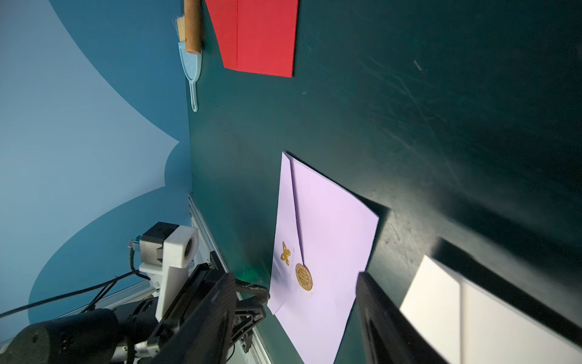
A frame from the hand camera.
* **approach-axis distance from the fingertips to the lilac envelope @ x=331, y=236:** 6.6 cm
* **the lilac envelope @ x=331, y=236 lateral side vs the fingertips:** Right
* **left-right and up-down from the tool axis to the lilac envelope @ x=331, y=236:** Right: 3.2 cm, down: 3.3 cm
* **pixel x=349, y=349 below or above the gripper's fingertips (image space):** Below
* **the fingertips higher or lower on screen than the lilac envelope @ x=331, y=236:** Lower
